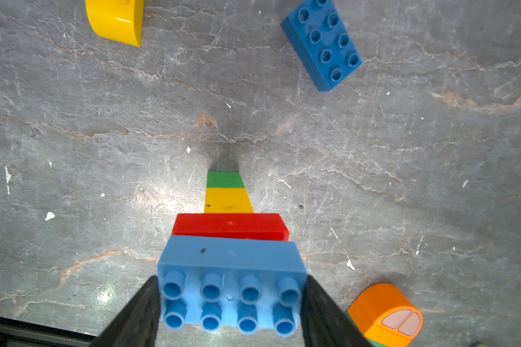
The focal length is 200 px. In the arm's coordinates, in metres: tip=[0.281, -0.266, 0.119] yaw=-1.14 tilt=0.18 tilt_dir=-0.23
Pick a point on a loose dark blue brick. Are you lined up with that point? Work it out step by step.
Loose dark blue brick: pixel (321, 38)
Where the gripper would land: (230, 282)
Gap right in the image: about 0.079 m
Gap up in the image: about 0.117 m
Image right, in the arm's axes = (cos(yaw), sin(yaw)) = (cos(-1.14), sin(-1.14)) = (0.418, -0.909)
Image up, in the arm's axes = (-sin(yaw), cos(yaw)) = (0.909, 0.418)
Move = gap right * image right + gap up * image up = 0.079 * (0.418, -0.909) + 0.117 * (0.909, 0.418) = (0.139, -0.023) m
New position = tip + move = (0.281, -0.266) + (0.139, -0.023) = (0.420, -0.289) m
Distance to move = sqrt(0.139^2 + (-0.023)^2) = 0.141 m
Lined up (within 0.02 m)? 0.141 >= 0.02, so no
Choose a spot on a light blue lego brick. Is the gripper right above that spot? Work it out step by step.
Light blue lego brick: pixel (229, 253)
Where the gripper would land: (230, 282)
Gap right in the image: about -0.001 m
Gap up in the image: about 0.016 m
Image right, in the arm's axes = (cos(yaw), sin(yaw)) = (cos(-1.14), sin(-1.14)) = (0.418, -0.909)
Image up, in the arm's axes = (-sin(yaw), cos(yaw)) = (0.909, 0.418)
Move = gap right * image right + gap up * image up = -0.001 * (0.418, -0.909) + 0.016 * (0.909, 0.418) = (0.014, 0.008) m
New position = tip + move = (0.281, -0.266) + (0.014, 0.008) = (0.295, -0.258) m
Distance to move = sqrt(0.014^2 + 0.008^2) = 0.016 m
Lined up (within 0.02 m)? 0.016 < 0.02, so yes
